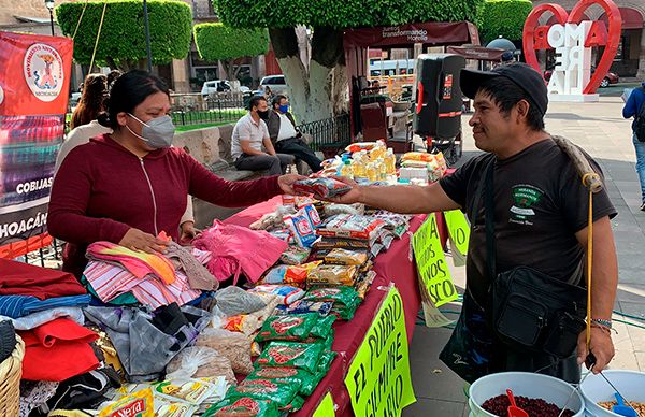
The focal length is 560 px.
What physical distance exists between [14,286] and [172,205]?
1.06 metres

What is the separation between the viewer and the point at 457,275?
19.6 ft

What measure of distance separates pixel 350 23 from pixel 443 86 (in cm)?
217

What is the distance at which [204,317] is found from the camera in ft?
7.64

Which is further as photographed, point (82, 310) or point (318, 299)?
point (318, 299)

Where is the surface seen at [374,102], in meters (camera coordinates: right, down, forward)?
(1.12, -2.27, 12.00)

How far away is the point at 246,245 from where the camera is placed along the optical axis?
3131 mm

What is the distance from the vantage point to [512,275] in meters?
2.31

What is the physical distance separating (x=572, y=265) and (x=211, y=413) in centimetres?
159

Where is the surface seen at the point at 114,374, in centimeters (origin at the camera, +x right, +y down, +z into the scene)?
(-73, 58, 195)

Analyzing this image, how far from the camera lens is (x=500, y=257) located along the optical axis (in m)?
2.47

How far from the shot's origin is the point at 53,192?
8.60ft

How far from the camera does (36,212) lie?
478cm

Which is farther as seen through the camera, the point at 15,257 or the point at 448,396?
the point at 15,257

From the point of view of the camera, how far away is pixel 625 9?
37594mm

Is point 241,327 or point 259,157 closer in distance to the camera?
point 241,327

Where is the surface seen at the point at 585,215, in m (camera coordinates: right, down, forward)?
(1.03, 0.03, 2.19)

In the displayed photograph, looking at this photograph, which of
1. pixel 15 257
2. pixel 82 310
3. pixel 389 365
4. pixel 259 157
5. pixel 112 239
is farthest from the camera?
pixel 259 157

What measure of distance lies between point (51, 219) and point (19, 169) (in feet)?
7.84

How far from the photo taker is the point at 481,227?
8.34 feet

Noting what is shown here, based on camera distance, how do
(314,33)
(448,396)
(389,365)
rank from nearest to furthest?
(389,365) → (448,396) → (314,33)

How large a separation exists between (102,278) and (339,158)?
3517 millimetres

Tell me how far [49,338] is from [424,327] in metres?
3.69
